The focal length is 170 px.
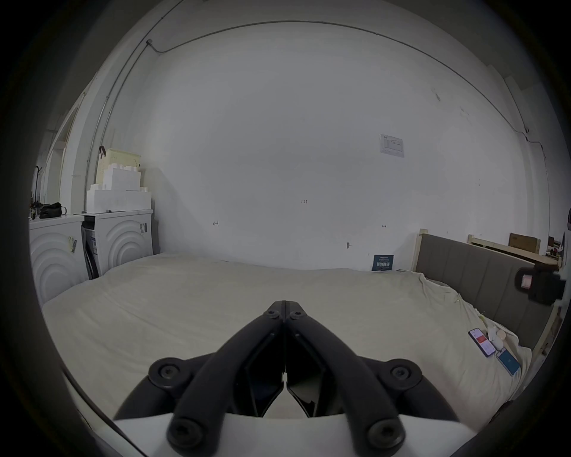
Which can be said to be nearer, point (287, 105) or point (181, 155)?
point (287, 105)

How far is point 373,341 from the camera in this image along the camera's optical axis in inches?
16.40

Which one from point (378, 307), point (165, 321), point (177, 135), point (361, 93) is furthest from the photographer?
point (177, 135)

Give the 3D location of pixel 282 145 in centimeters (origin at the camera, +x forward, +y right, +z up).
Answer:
(109.9, -2.8, 59.3)

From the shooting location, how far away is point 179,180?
1.187 metres

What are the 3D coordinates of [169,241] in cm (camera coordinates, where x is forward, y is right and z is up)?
(125.4, -102.9, -10.9)

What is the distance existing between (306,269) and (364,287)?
0.457 metres

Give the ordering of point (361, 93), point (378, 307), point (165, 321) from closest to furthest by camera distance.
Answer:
point (165, 321)
point (378, 307)
point (361, 93)

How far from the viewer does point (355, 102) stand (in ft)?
3.300

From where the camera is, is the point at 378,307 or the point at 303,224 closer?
the point at 378,307

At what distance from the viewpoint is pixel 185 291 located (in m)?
0.641

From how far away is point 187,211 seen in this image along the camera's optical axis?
1210 mm

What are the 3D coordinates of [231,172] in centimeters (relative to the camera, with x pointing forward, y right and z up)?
(114.8, -39.6, 41.7)

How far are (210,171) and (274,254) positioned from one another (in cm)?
79.3

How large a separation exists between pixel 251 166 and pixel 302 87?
0.784 m

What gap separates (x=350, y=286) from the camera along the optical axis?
84.4 centimetres

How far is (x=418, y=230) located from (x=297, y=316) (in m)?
1.455

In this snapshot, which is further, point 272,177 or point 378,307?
point 272,177

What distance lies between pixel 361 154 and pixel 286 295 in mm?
1054

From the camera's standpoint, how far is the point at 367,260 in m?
1.147

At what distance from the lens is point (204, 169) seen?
3.805 feet

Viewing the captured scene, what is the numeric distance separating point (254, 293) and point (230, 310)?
0.565 ft

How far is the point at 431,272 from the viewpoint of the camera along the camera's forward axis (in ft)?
2.686
